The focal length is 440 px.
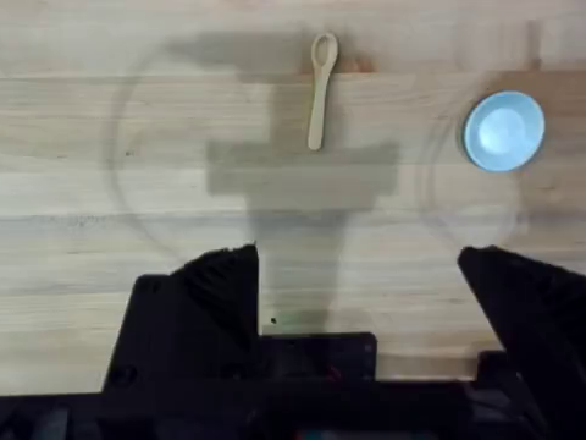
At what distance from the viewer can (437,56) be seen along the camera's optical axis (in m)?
0.45

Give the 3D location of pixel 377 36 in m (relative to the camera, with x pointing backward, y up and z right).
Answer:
(-0.437, 0.177, 0.081)

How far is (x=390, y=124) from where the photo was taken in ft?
1.51

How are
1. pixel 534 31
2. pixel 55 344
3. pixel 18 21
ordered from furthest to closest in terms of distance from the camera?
pixel 55 344
pixel 534 31
pixel 18 21

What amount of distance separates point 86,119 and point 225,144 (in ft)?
0.46

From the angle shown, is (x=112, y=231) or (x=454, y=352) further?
(x=454, y=352)

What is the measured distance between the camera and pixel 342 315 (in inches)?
20.32

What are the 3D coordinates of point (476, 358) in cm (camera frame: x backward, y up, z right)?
(-55.1, -16.7, 21.9)

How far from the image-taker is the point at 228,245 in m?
0.48

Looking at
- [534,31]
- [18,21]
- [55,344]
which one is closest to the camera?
[18,21]

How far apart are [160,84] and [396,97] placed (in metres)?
0.23

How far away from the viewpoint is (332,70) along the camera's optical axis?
0.44 meters

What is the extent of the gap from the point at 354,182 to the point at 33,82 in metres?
0.33

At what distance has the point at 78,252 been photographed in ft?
1.52

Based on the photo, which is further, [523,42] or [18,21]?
[523,42]

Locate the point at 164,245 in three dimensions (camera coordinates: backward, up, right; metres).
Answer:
(-0.470, -0.027, -0.139)

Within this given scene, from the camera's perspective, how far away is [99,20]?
40.5cm

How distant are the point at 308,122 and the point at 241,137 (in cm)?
6.9

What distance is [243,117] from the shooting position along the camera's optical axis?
17.44 inches

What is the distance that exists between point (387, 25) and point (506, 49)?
4.75 inches

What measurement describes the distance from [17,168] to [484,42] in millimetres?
480

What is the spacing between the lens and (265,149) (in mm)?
454

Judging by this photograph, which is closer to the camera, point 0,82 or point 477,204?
point 0,82
